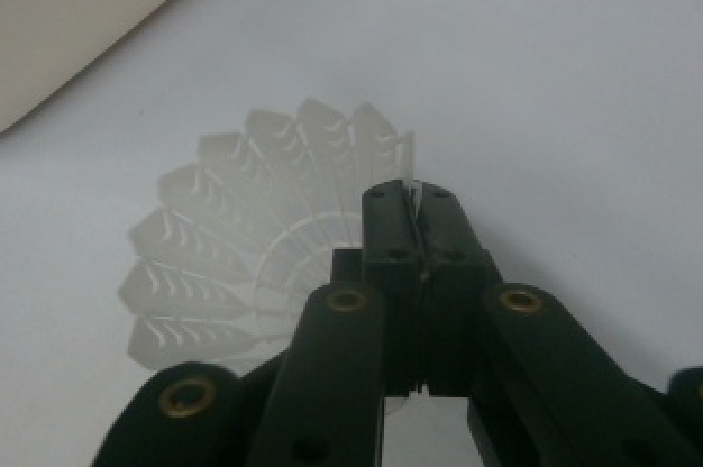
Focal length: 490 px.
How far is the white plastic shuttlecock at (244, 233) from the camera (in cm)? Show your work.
Real span ≈ 11.3 cm
Edge pixels: (146, 365), (336, 112)
Apparent span = √((336 − 146)² + (365 − 112)²) = 316 px
Distance from the camera = focal length × real span ÷ apparent span = 490 × 11.3 ÷ 316 = 17.5 cm
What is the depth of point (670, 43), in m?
0.204
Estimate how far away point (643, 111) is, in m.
0.193
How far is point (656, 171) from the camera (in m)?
0.182
